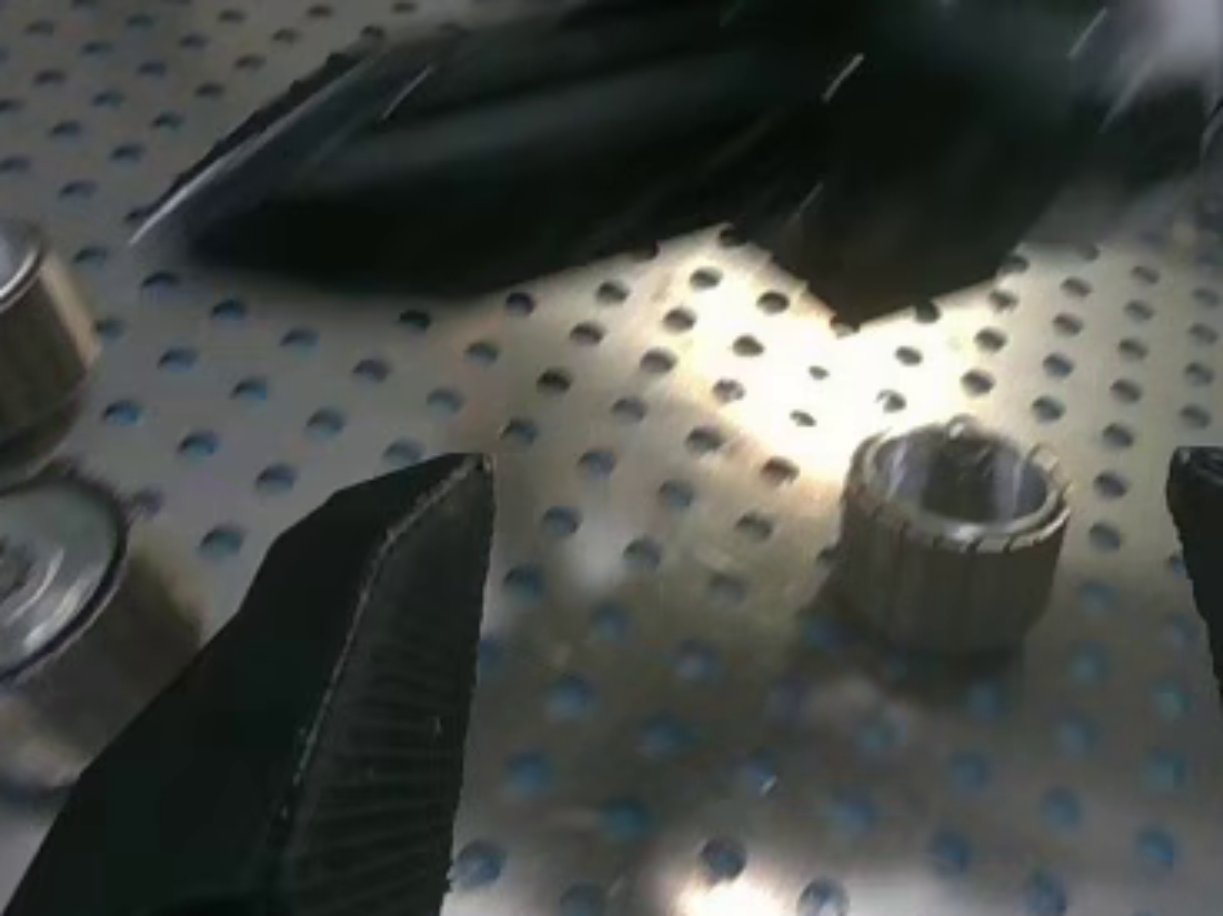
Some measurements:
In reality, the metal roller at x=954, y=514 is 0.03 metres wide.
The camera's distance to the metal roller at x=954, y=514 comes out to 0.21 metres.
